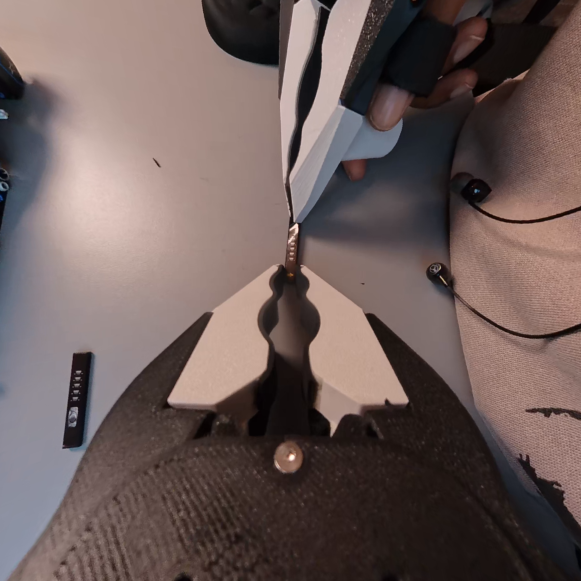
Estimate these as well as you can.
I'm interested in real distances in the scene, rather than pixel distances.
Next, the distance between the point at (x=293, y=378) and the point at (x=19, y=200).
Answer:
20.4 centimetres.
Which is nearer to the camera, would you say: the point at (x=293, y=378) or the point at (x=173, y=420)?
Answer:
The point at (x=173, y=420).
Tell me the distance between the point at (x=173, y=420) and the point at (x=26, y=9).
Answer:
32.0 centimetres.
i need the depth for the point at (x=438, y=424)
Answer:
6.0 centimetres.
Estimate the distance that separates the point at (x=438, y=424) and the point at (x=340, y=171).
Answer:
16.4 centimetres.
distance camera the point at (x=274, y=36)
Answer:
17.5 centimetres.
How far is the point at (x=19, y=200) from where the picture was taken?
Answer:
15.3 centimetres.
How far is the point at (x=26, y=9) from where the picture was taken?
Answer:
18.2 centimetres.
